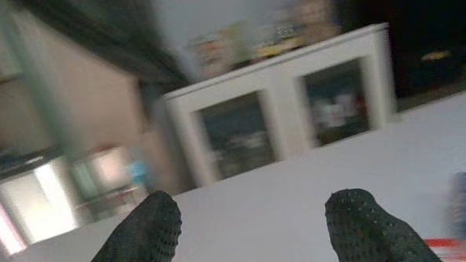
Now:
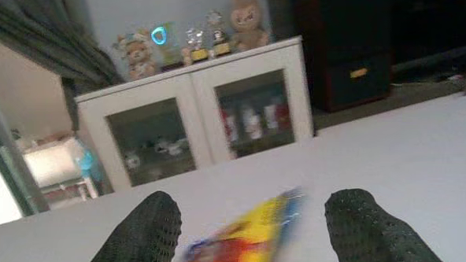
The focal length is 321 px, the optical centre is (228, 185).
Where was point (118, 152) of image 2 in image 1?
[202, 147]
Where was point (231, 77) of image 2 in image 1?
[311, 68]
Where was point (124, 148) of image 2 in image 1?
[207, 143]
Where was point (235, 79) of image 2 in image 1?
[314, 69]
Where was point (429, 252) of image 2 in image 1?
on the gripper
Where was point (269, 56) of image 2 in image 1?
[347, 45]
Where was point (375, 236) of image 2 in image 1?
on the gripper
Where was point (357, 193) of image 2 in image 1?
on the gripper
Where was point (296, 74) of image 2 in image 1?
[371, 62]
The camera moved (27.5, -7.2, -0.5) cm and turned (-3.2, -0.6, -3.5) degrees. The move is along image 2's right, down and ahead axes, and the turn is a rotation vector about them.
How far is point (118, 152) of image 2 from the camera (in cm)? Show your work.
Same point in image 1: (202, 147)
Lens distortion: small
Corrected for the turn = (202, 147) rotated by (3.2, 0.6, 3.5) degrees = (208, 127)
Parallax in x = 208 - 118 = 90 px
Pixels from centre = 208 - 228 = -20 px
Depth = (focal length * move right - pixels from centre * move ahead) / parallax = (321 * 27.5 - (-20) * (-0.5)) / 90 = (8827.5 - 10) / 90 = 8817.5 / 90 = 98.0 cm
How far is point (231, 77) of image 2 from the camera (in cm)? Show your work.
Same point in image 1: (311, 68)
Lens distortion: small
Corrected for the turn = (311, 68) rotated by (3.2, 0.6, 3.5) degrees = (324, 52)
Parallax in x = 324 - 231 = 93 px
Pixels from centre = 324 - 228 = 96 px
Depth = (focal length * move right - pixels from centre * move ahead) / parallax = (321 * 27.5 - 96 * (-0.5)) / 93 = (8827.5 - (-48)) / 93 = 8875.5 / 93 = 95.4 cm
